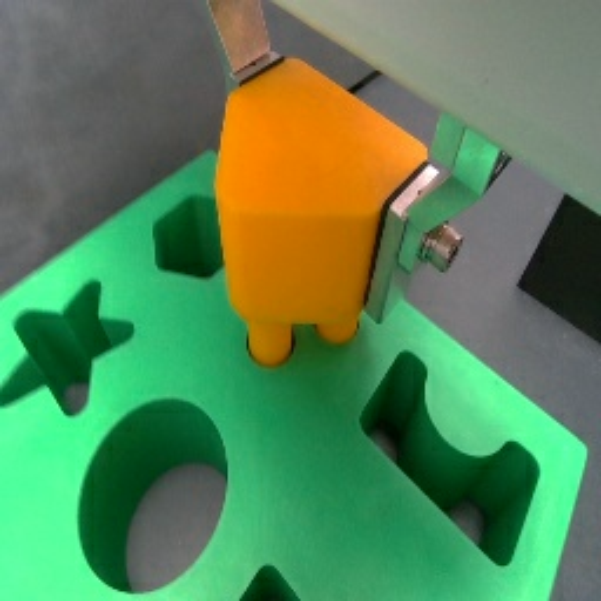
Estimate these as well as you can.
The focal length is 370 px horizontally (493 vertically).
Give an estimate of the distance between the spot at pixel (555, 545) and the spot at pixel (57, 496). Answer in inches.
6.9
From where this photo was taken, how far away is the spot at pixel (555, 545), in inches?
4.9
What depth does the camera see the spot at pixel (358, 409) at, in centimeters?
14.9
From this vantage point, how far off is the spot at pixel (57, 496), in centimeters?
13.1
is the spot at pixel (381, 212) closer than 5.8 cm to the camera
no
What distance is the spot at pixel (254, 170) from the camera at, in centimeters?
11.1
